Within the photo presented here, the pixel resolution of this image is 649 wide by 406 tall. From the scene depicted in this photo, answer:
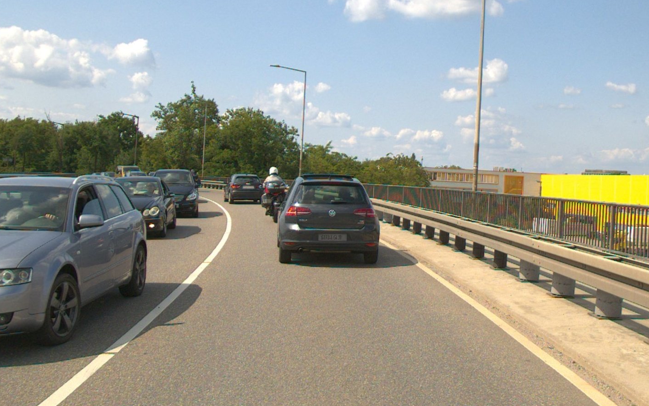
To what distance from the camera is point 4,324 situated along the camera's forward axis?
20.0 feet

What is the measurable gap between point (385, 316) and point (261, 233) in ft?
37.4

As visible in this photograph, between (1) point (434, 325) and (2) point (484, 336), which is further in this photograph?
(1) point (434, 325)

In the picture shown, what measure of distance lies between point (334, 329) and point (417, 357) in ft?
4.47

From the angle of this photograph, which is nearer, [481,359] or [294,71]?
[481,359]

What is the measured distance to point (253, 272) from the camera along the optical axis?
38.8 feet

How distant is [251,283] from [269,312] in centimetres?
211

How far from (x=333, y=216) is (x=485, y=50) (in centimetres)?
1342

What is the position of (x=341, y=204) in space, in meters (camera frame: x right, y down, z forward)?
(0.27, 0.02, 11.81)

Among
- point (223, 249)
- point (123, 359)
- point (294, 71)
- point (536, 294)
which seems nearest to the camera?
point (123, 359)

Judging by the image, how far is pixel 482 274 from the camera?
36.2 ft

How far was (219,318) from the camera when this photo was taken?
26.8 feet

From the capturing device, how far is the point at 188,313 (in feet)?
27.6

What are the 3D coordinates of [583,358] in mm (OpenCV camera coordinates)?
(2145, 1224, 6086)

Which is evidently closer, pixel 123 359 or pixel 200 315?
pixel 123 359

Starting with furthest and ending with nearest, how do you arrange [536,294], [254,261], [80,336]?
1. [254,261]
2. [536,294]
3. [80,336]

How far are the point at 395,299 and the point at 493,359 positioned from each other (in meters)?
3.09

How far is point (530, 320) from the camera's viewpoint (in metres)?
7.72

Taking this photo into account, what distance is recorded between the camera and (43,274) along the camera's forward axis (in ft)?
21.0

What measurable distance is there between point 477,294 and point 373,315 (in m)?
2.08

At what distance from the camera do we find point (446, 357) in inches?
254

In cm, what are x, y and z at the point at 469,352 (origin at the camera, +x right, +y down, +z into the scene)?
(128, 125, 654)

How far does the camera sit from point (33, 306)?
629cm
